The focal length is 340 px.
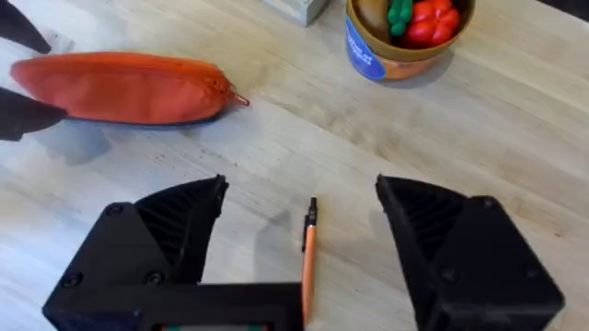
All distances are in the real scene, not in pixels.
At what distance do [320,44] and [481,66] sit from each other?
23.4 centimetres

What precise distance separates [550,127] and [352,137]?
276 mm

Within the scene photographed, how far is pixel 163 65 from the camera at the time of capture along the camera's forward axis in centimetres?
36.4

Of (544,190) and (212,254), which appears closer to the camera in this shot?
(212,254)

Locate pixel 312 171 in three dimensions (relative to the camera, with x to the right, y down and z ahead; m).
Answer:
(0.018, 0.014, 0.431)

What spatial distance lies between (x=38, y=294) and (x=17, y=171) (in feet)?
0.51

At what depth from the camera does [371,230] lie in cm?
41.4

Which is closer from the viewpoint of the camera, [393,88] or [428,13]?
[428,13]

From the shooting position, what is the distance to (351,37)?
41.1cm

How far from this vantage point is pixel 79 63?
0.35 metres

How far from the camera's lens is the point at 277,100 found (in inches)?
17.94

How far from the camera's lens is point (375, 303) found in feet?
1.29

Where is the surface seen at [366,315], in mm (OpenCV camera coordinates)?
(79, 179, 388)

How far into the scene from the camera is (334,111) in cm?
45.6

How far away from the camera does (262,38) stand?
48.0 centimetres

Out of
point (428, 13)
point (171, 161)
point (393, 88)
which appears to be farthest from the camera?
point (393, 88)

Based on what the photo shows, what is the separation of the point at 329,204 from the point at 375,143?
0.335 feet

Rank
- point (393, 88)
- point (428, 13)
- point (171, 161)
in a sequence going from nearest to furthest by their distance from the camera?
point (428, 13), point (171, 161), point (393, 88)

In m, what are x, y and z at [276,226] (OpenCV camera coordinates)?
(-0.027, 0.081, 0.411)

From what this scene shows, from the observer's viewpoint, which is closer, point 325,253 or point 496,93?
point 325,253

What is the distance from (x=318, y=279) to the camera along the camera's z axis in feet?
1.30

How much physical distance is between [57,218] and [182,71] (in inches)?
9.53

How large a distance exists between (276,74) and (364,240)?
25.1 centimetres
